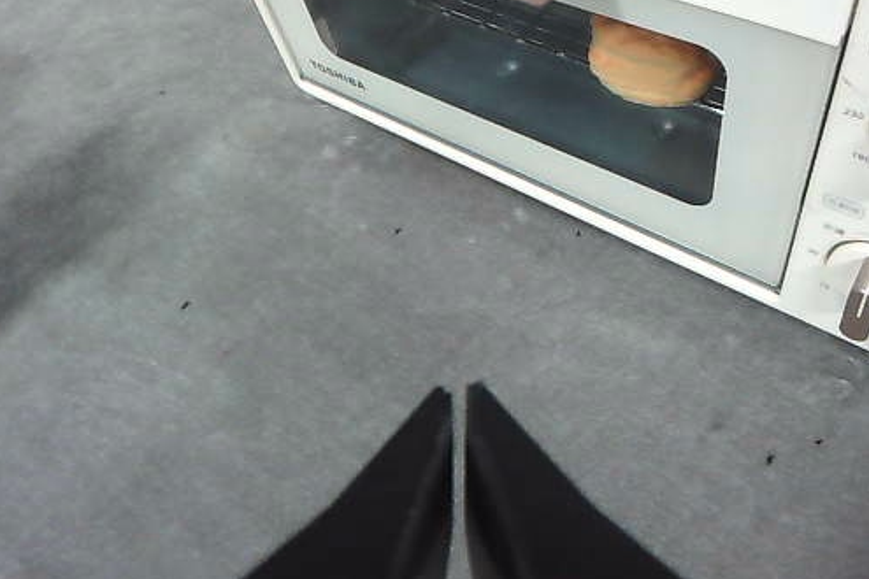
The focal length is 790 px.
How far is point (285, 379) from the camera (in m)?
0.401
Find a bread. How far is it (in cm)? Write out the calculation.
Position in the image: (664, 76)
Endpoints: (589, 49), (708, 87)
Size in pixels = √((708 - 589)² + (87 - 49)²) = 125 px
True size ≈ 4.9 cm
Depth = focal length · true size / size in pixels = 790 · 4.9 / 125 = 31.0 cm
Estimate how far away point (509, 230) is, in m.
0.432
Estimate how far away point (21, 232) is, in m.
0.498
